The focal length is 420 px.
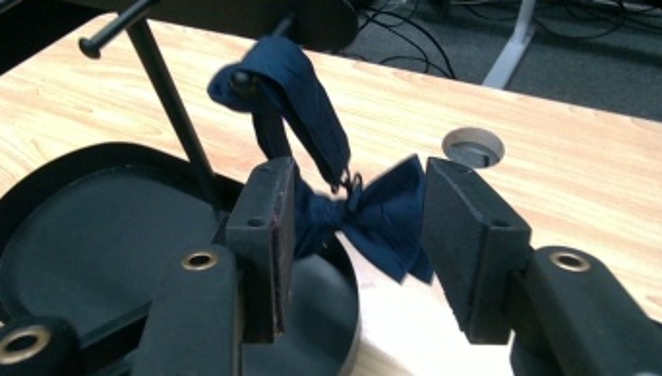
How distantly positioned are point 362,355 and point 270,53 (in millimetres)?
185

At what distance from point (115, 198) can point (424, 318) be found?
0.263m

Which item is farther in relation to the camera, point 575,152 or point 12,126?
point 12,126

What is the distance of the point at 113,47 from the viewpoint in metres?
0.520

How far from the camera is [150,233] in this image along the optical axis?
32.1 centimetres

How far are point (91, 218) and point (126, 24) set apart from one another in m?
0.223

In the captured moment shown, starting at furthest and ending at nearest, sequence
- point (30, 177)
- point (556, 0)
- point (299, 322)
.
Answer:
point (556, 0), point (30, 177), point (299, 322)

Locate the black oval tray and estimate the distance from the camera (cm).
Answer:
[60, 237], 32.7 cm

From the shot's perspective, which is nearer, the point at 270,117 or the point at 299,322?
the point at 270,117

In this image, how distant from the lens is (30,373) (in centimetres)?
5.0

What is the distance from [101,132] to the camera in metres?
0.412

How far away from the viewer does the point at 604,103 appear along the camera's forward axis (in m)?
1.320

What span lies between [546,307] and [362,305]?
0.704 ft

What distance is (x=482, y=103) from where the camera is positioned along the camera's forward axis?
38.7cm

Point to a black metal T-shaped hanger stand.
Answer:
[155, 62]

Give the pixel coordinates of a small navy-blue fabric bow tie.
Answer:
[370,212]

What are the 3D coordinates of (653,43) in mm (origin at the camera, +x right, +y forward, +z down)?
(1151, 1498, -516)

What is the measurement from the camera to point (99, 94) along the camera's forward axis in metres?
0.457

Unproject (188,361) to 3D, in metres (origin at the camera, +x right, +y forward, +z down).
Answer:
(-0.017, 0.051, 0.021)

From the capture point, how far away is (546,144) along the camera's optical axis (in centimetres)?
34.7
